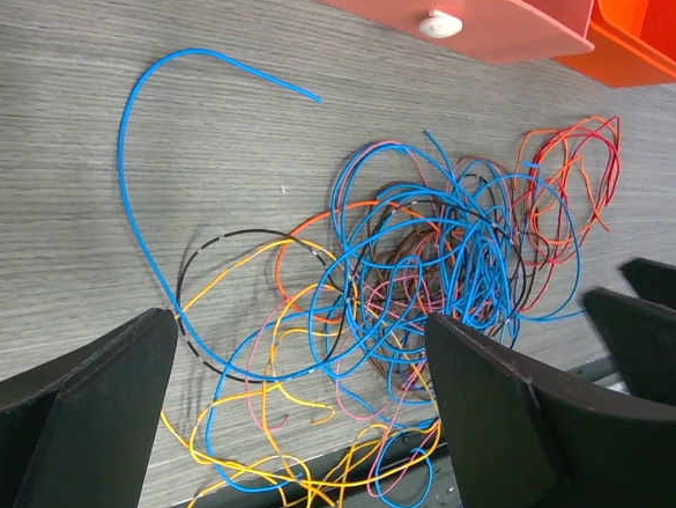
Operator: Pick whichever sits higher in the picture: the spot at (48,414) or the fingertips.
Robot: the fingertips
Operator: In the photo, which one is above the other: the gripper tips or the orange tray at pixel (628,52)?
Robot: the orange tray at pixel (628,52)
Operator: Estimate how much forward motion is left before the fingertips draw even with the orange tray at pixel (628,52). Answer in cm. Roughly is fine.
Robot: 22cm
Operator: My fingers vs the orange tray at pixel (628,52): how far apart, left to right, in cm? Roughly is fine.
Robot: right by 22cm
